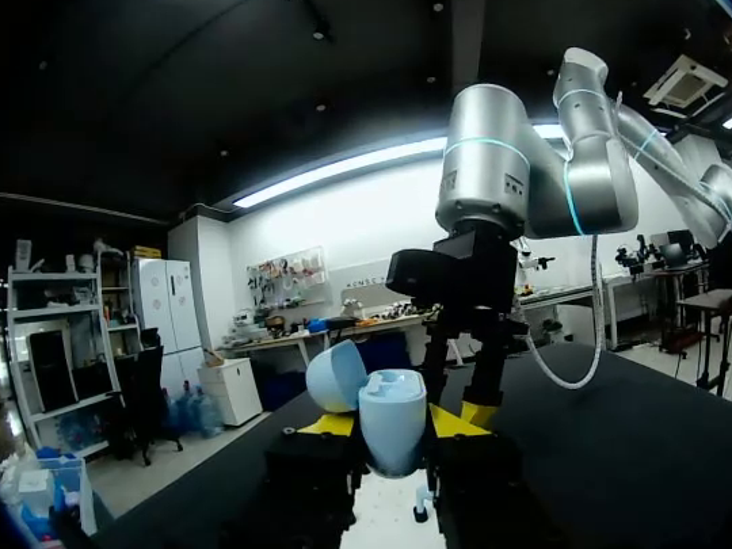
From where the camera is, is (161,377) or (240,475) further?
(161,377)

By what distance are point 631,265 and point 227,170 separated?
498.6 cm

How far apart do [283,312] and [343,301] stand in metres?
0.828

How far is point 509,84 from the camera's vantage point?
2597mm

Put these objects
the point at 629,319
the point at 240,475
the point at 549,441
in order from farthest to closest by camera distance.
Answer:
the point at 629,319 > the point at 240,475 > the point at 549,441

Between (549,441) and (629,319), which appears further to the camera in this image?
(629,319)

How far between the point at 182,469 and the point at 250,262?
281.5 cm

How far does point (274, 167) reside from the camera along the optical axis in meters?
3.302

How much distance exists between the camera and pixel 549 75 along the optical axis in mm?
2402

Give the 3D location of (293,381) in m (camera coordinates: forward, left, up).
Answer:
(2.808, 0.787, -1.108)

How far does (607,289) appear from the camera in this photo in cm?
212.2

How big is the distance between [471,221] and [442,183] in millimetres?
57

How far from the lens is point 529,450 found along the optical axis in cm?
21.9

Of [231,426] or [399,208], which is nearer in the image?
[231,426]

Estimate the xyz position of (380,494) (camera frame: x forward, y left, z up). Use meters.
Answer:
(0.207, -0.007, -0.201)

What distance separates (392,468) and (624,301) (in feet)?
12.250

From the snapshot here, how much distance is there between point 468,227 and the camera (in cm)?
24.9

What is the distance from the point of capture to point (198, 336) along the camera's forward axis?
308.9 centimetres

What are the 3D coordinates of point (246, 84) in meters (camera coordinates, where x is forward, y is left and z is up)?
(2.353, 1.322, 2.021)

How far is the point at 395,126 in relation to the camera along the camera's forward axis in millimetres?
2986

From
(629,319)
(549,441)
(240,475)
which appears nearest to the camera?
(549,441)

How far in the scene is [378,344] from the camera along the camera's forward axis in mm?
2787

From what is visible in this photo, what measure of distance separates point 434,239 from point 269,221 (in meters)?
2.208
